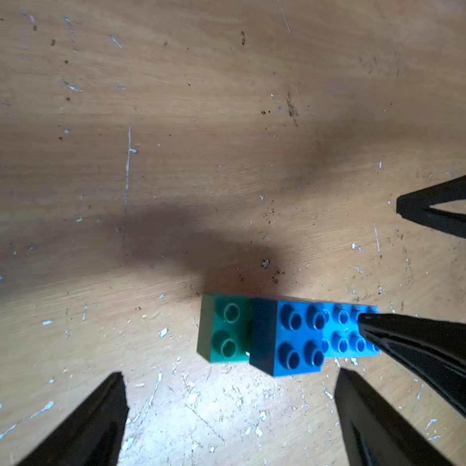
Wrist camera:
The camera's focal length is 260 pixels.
Right now, the green brick at (225,309) is 39 mm from the gripper tips.
